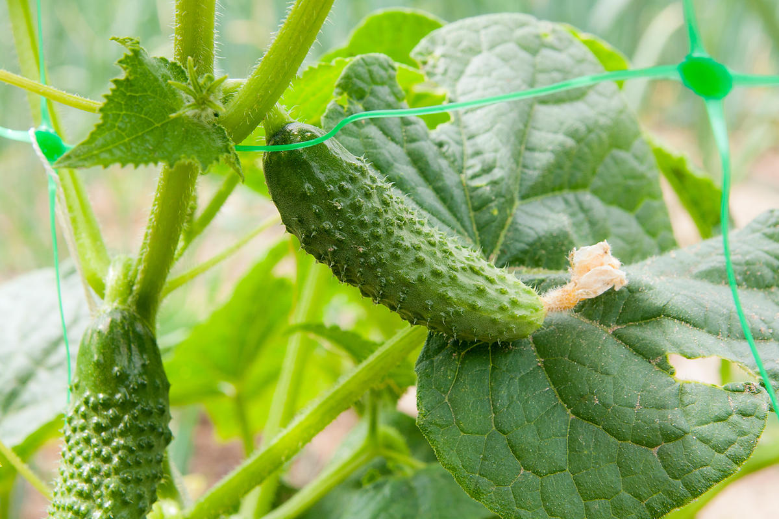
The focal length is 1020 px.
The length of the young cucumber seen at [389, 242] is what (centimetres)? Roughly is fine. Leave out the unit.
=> 8
